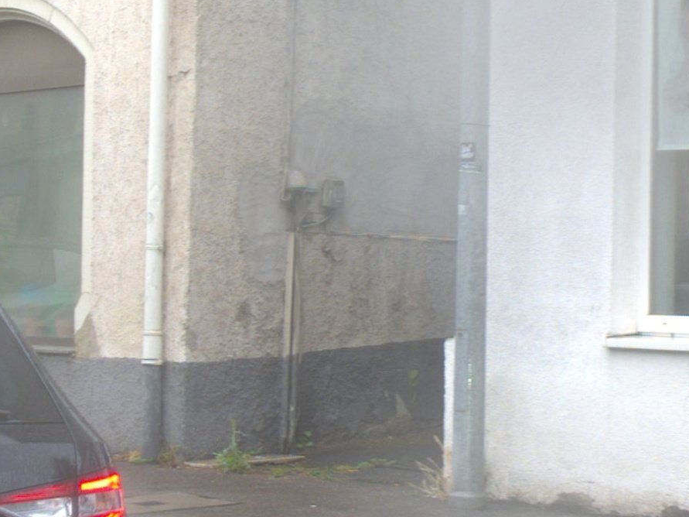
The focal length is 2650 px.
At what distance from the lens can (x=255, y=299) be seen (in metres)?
15.8

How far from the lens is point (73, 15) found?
54.8ft

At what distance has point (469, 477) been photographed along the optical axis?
534 inches

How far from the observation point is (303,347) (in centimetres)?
1604

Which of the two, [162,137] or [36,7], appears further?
[36,7]

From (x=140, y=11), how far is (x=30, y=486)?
1094 centimetres

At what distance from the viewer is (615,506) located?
12.8 metres

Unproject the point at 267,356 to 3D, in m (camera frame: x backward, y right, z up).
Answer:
(-15.79, -0.46, -0.58)

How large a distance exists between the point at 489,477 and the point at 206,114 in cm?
344

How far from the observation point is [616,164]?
1292 centimetres

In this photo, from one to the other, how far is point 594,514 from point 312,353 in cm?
349

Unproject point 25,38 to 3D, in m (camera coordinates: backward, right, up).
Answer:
(-17.30, -2.09, 1.43)

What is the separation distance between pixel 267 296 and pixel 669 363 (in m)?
3.72

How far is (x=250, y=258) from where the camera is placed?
15.7 meters

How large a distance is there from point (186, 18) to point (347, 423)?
2.71 metres

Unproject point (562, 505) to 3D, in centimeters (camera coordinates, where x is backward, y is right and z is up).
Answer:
(-1313, 107, -121)

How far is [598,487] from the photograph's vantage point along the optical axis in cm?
1296

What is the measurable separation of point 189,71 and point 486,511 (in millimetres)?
3769

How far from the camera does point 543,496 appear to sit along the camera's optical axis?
13207 millimetres
